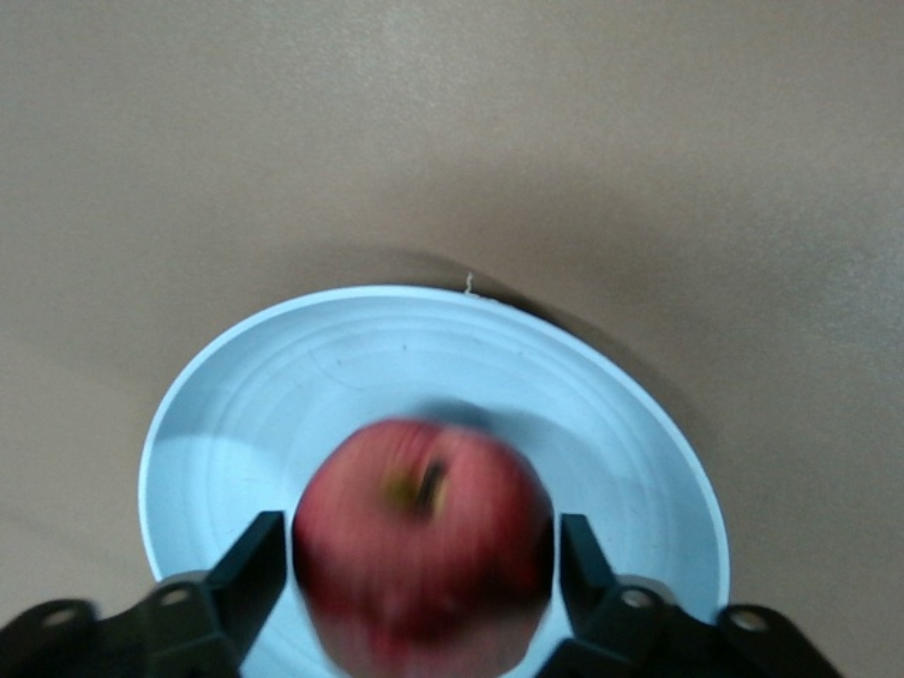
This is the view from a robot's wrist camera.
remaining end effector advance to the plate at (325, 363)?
roughly 2.5 centimeters

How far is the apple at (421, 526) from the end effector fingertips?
roughly 4.0 centimeters

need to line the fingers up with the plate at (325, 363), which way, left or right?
left

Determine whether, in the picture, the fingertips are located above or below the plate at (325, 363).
below

